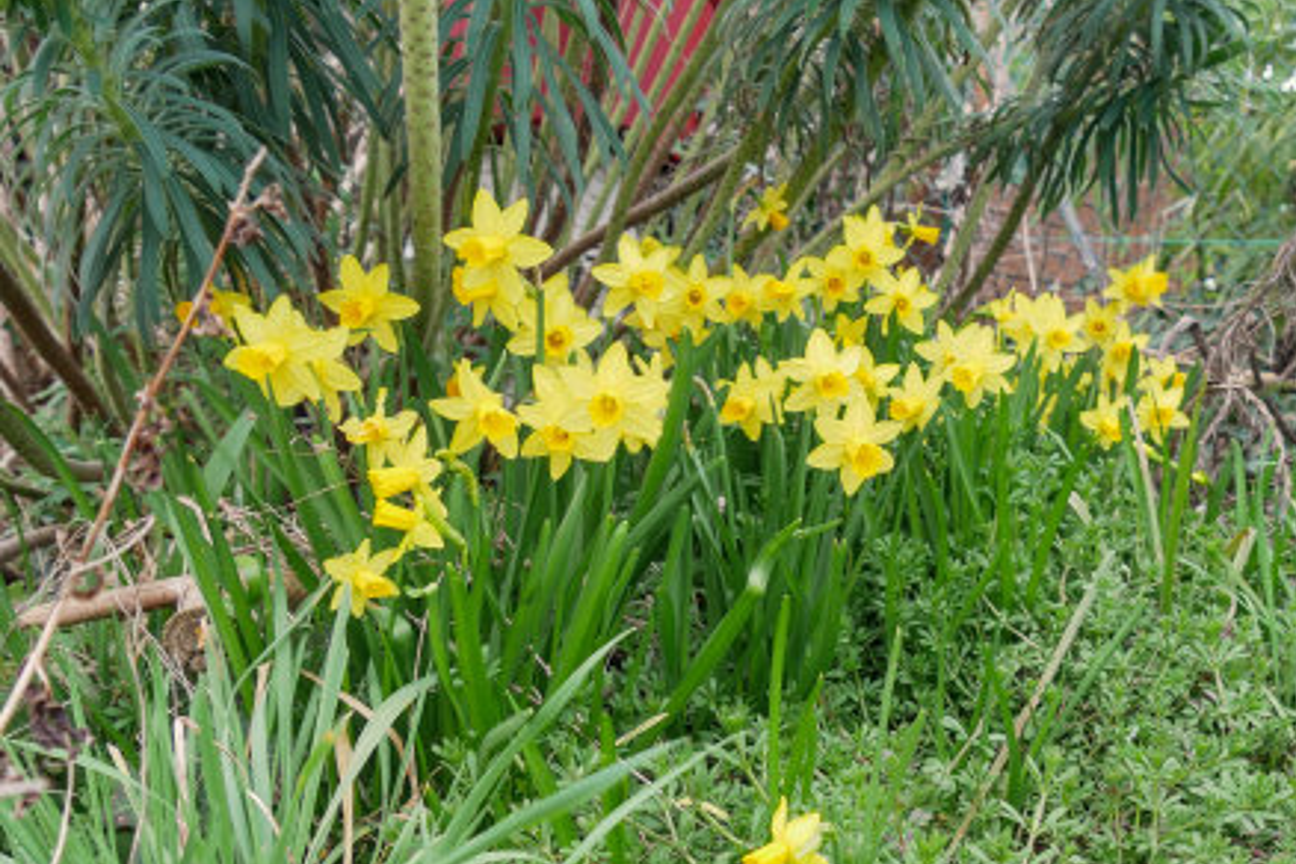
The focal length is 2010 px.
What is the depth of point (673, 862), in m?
1.01
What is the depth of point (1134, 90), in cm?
145.3
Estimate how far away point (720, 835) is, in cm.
103.9
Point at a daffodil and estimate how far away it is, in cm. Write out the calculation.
Location: (291, 356)
Opposite edges: (238, 324), (353, 389)
Span in the image = √((353 - 238)² + (389 - 324)²) = 132 px
True span ≈ 7.0 cm
Depth = focal length · true span / span in the image = 2010 · 7.0 / 132 = 106.6 cm
